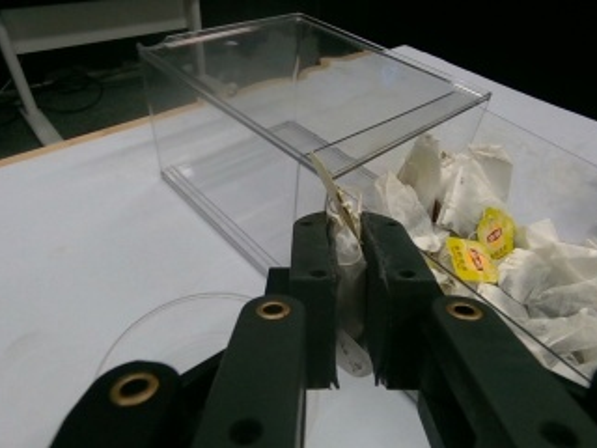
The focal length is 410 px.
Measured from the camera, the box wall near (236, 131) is 229 mm away.
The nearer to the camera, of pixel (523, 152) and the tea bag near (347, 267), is the tea bag near (347, 267).
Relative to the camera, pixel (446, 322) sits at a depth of 68 mm.
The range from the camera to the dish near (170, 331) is 245 mm.
